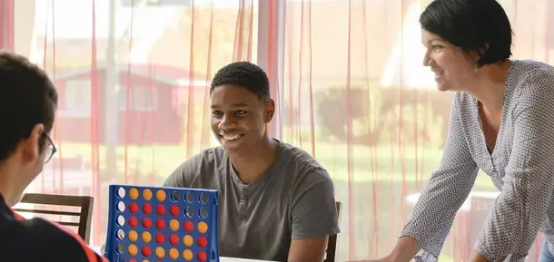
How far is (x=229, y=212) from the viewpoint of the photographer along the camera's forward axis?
193 cm

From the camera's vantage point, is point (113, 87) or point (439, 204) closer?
point (439, 204)

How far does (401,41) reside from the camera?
2.72 m

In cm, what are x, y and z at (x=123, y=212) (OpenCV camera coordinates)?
(-32, 17, 142)

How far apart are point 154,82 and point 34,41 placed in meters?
0.61

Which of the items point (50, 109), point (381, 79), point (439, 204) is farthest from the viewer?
point (381, 79)

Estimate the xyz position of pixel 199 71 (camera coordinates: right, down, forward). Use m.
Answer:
(-0.33, -0.25, 2.91)

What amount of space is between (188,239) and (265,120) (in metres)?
0.66

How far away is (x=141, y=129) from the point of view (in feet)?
9.85

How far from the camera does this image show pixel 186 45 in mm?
2931

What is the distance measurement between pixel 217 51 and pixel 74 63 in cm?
68

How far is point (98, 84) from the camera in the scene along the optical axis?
3.04m

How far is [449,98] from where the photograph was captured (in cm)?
269

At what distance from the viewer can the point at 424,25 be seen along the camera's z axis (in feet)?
5.08

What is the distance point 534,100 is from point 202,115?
5.62 feet

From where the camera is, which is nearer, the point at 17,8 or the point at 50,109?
the point at 50,109

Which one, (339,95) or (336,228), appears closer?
(336,228)

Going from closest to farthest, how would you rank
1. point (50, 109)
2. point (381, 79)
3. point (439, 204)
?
point (50, 109) → point (439, 204) → point (381, 79)

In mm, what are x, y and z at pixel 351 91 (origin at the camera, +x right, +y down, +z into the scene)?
(296, -158, 2771)

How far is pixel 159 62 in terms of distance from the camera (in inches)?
117

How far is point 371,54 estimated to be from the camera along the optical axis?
2749mm

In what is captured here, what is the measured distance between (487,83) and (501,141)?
0.13m

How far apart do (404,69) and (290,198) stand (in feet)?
3.40
